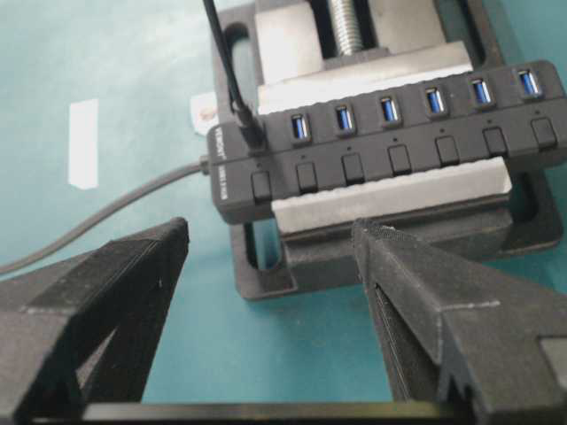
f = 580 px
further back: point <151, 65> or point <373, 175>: Point <151, 65>.
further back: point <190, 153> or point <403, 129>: Point <190, 153>.
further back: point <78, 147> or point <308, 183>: Point <78, 147>.
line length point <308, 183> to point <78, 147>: 17 centimeters.
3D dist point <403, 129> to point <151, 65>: 19 centimeters.
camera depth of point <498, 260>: 29 centimeters.
